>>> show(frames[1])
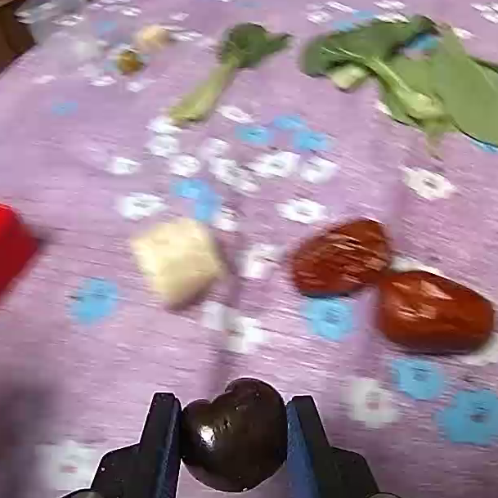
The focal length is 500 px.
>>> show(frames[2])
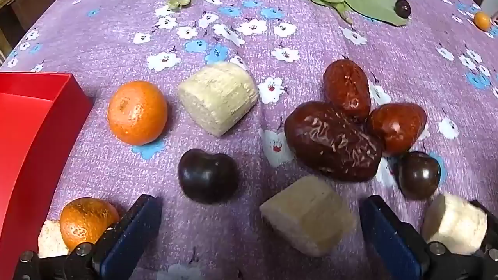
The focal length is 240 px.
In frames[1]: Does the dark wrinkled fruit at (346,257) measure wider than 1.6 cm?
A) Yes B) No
A

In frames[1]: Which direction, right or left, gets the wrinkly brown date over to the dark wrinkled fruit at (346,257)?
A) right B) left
B

